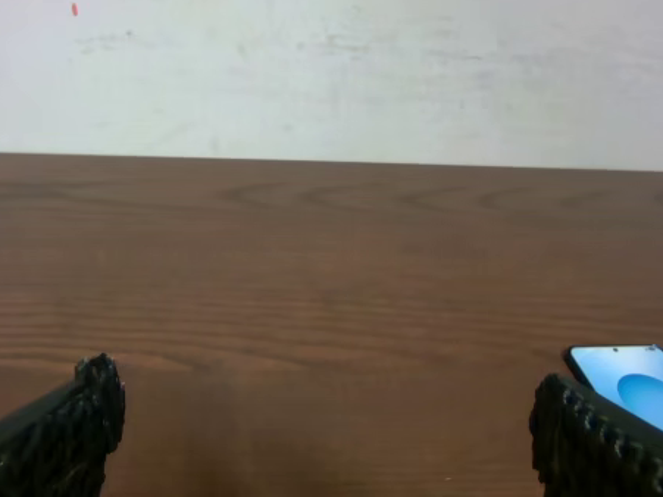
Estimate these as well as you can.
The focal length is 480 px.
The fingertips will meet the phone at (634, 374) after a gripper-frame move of 209 millimetres right, 156 millimetres down and 178 millimetres forward.
